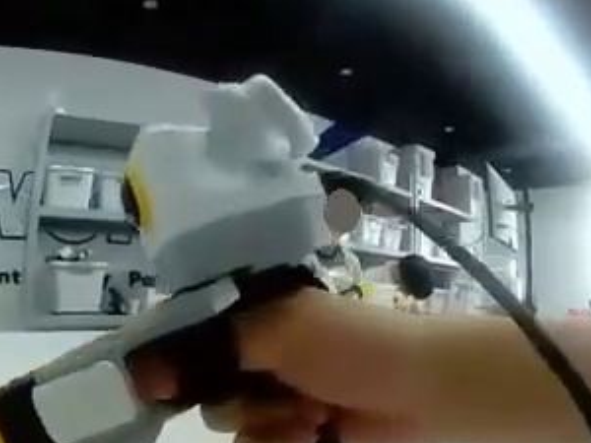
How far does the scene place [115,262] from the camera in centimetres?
273.0

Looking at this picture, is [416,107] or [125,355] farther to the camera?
[416,107]

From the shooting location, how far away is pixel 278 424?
0.154m

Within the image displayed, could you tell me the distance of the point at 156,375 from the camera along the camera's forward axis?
0.386 feet

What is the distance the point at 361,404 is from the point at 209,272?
0.241 feet

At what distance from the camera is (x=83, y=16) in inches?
90.48

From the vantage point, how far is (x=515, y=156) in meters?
4.767

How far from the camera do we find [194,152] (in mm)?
145

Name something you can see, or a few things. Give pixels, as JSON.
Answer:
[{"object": "black cable", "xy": [588, 404]}]

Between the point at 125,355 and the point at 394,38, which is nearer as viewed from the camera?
the point at 125,355

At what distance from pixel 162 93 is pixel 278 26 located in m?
1.017

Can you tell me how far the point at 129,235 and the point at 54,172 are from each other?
2.911 feet

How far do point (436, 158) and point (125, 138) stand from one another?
3.575 metres

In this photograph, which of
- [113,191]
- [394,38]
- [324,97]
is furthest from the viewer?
[324,97]

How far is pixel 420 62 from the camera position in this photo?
124.15 inches

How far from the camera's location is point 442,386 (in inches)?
5.38

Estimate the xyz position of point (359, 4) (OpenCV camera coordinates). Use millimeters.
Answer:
(440, -1500, 2541)

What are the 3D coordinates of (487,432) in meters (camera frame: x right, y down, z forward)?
(0.076, 0.077, 0.133)
